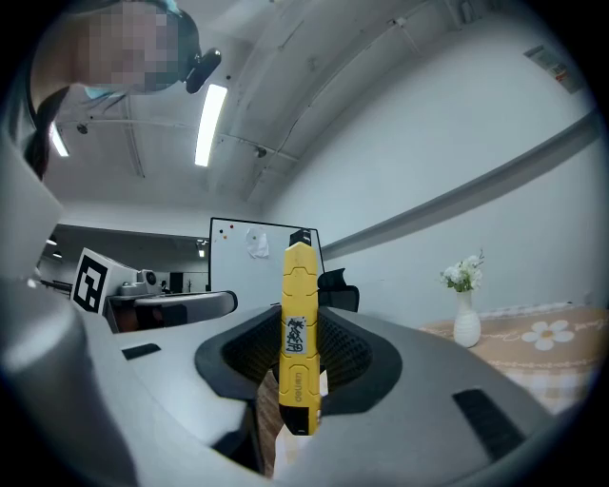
**Camera distance of point <177, 170>?
A: 218 centimeters
B: 100 centimeters**
A

**Camera distance of point <185, 302>?
A: 5 centimeters
B: 11 centimeters**
B

**Camera distance of point <350, 237>?
A: 77 centimeters
B: 282 centimeters
C: 148 centimeters**
C

**Camera distance of point <244, 170>?
A: 177 centimeters
B: 259 centimeters**
B

**Camera distance of point <320, 145>?
A: 190 centimeters
B: 97 centimeters**
A

**Camera distance of point <245, 330>?
A: 7 centimeters
B: 2 centimeters
C: 3 centimeters
D: 4 centimeters**
A

**Between point <245, 330> and point <350, 237>, how far is it?
A: 151 centimeters
B: 41 centimeters
C: 78 centimeters
D: 21 centimeters**
A

